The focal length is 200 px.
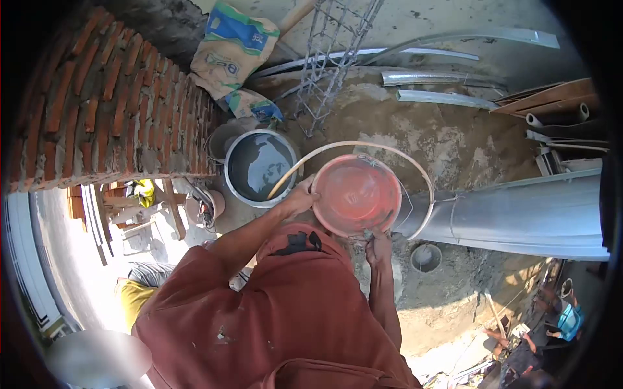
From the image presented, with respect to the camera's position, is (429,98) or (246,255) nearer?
(246,255)

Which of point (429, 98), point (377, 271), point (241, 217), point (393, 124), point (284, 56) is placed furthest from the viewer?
point (241, 217)

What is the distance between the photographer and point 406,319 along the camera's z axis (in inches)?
57.60

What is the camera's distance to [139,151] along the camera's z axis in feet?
1.584

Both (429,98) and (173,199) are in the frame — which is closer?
(429,98)

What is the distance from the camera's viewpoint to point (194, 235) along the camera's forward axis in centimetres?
138.6

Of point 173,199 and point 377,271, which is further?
point 173,199

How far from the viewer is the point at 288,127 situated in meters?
1.251

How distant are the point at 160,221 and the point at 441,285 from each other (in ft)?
7.919

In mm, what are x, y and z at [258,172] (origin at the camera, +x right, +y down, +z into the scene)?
(-286, -155, 1068)

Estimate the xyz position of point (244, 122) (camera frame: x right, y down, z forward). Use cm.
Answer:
(-41.5, -48.7, 113.4)

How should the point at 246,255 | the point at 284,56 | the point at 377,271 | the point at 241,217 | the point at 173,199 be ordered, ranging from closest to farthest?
the point at 246,255
the point at 377,271
the point at 284,56
the point at 173,199
the point at 241,217

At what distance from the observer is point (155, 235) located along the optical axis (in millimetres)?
1439

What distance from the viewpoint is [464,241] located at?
0.625 metres

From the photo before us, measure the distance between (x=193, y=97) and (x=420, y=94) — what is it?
1.118m

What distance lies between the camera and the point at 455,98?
0.676 m

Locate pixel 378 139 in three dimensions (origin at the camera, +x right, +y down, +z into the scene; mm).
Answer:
(463, -422, 1273)

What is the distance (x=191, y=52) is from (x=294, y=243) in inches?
43.21

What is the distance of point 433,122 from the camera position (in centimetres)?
107.8

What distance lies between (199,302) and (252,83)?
143.0 cm

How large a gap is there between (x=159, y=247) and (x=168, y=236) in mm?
231

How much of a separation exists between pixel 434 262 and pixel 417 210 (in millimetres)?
587

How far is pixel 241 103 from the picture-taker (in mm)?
1033
